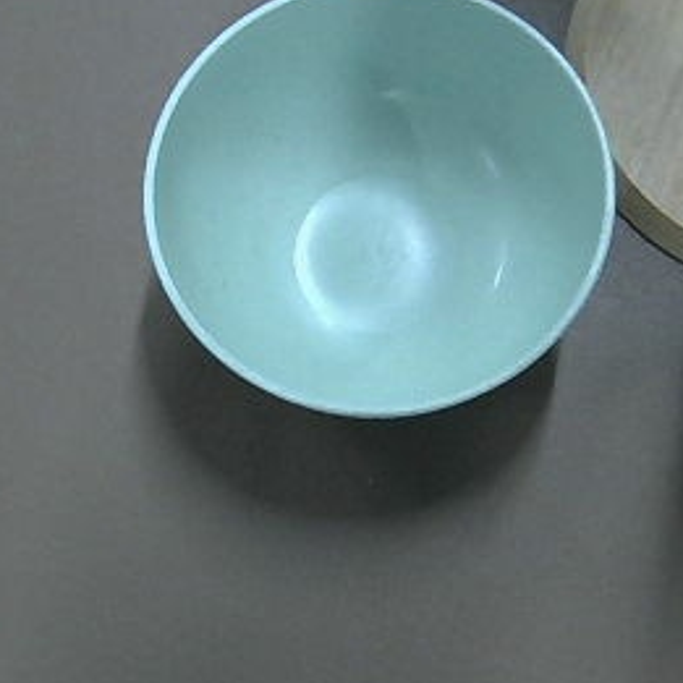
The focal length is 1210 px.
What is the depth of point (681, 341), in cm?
38.6
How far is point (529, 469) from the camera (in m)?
0.381
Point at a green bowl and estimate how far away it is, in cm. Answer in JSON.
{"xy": [378, 179], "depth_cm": 39.3}
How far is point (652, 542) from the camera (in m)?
0.373
